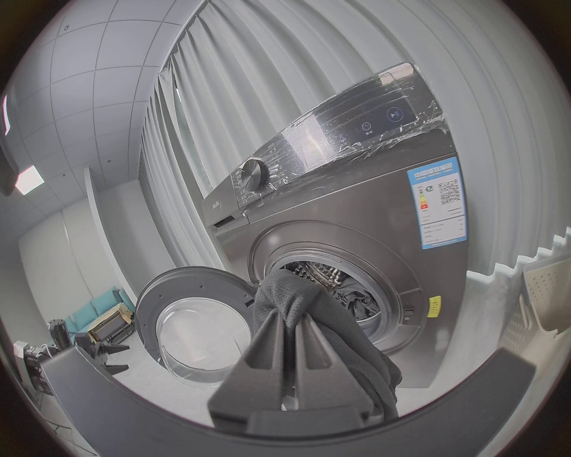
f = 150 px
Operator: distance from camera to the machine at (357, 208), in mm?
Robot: That's 210 millimetres.
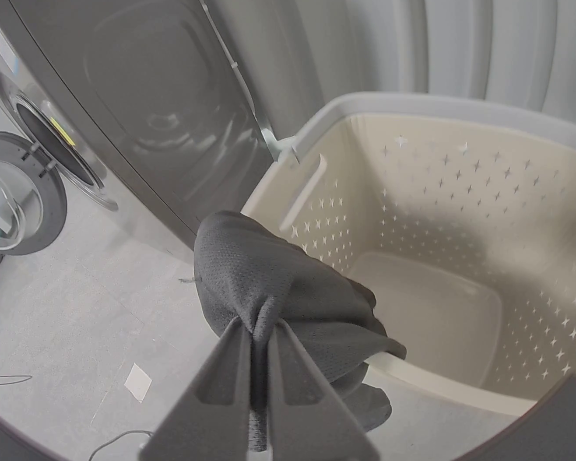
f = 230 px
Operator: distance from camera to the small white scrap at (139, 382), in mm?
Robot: That's 473 millimetres.
